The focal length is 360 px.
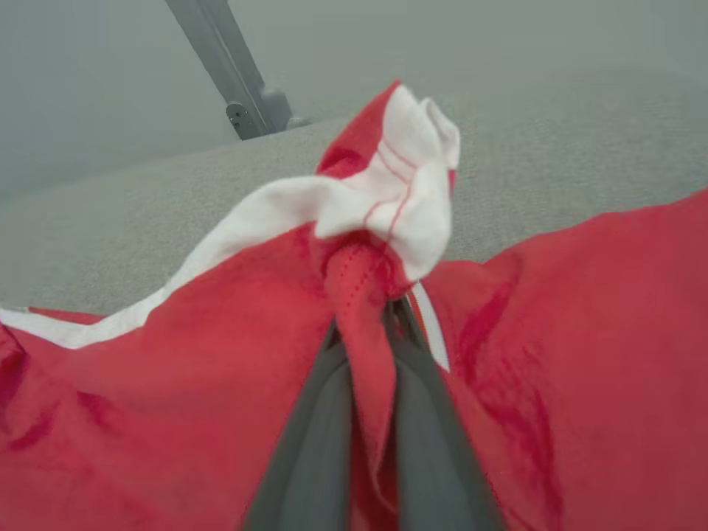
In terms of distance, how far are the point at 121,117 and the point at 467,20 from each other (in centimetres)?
57.7

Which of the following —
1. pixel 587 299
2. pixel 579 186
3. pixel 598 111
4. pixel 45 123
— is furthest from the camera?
pixel 45 123

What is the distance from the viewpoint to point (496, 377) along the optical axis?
0.153m

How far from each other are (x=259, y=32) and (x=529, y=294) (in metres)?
0.549

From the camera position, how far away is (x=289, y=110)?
2.086 feet

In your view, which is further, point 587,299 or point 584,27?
point 584,27

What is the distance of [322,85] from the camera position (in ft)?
1.964

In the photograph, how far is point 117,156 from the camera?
0.674 meters

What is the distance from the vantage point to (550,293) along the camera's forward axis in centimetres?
17.0

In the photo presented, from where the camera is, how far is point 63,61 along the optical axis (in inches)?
20.92

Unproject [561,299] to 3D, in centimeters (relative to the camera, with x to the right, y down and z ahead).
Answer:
(9.6, 1.6, 16.6)

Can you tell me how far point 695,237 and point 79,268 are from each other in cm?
39.6

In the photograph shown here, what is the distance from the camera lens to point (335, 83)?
597mm

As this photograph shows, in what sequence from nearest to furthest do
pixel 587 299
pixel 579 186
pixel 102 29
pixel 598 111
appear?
pixel 587 299 → pixel 579 186 → pixel 598 111 → pixel 102 29

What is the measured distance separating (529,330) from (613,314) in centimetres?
3.8

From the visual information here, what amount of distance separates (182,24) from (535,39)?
52.1 cm

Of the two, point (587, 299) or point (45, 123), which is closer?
point (587, 299)

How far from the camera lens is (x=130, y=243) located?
0.928 feet

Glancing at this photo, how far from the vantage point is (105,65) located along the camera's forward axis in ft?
1.777

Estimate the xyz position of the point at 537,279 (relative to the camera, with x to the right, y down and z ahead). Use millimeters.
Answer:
(89, 7, 175)

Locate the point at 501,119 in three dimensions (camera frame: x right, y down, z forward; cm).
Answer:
(12.1, -12.0, 29.6)

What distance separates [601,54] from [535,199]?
0.513 meters

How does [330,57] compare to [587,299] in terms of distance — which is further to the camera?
[330,57]
